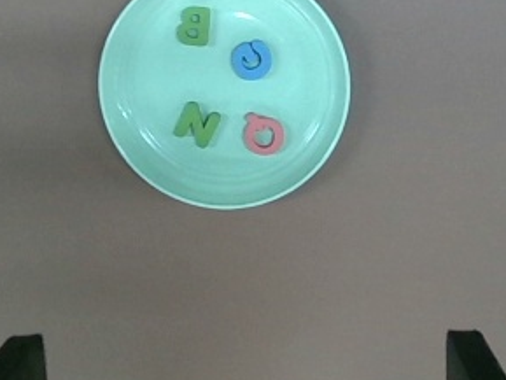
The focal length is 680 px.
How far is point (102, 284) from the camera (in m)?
0.594
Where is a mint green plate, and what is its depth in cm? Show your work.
Position in the image: (223, 60)
Edge pixels: (98, 86), (349, 86)
Size in pixels = 349 - 98 = 251 px
Real size: about 19.8 cm
Distance from the camera = focal length * real size / size in pixels = 680 * 19.8 / 251 = 53.6 cm
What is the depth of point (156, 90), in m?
0.556
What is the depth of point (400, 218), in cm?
58.2
